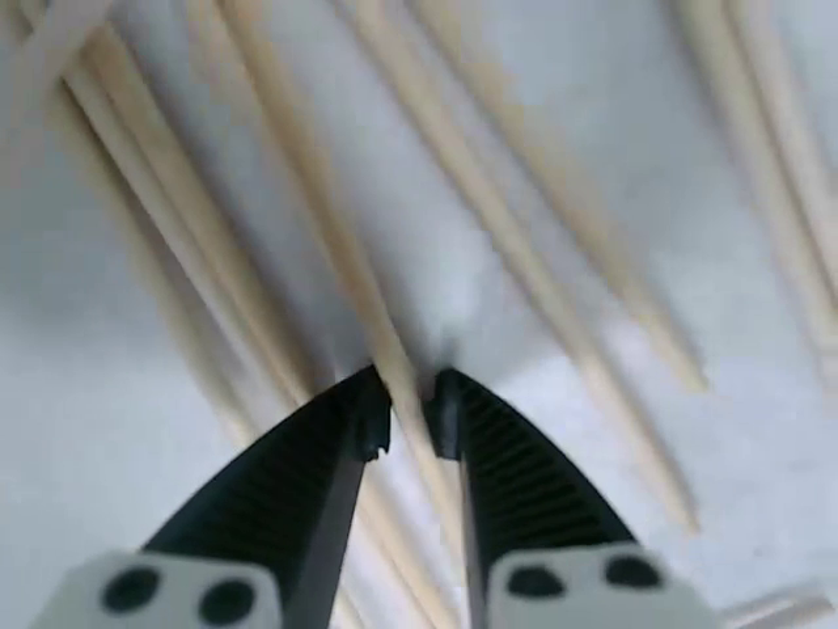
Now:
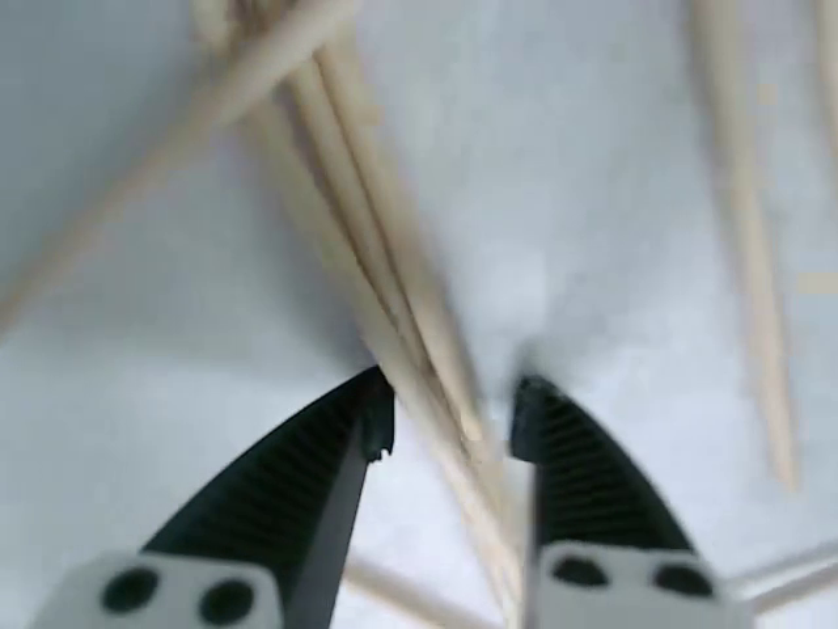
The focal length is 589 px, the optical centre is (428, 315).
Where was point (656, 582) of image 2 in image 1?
on the gripper
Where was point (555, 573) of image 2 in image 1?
on the gripper
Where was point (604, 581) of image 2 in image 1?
on the gripper
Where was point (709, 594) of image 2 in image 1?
on the gripper
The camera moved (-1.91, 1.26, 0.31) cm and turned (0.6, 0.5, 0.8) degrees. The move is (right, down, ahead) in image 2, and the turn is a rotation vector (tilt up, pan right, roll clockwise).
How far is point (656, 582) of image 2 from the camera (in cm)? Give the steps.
In image 1: it moves with the camera, so can't triangulate
Depth ≈ 7.5 cm
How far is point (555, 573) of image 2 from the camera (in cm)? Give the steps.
In image 1: it moves with the camera, so can't triangulate
Depth ≈ 7.7 cm
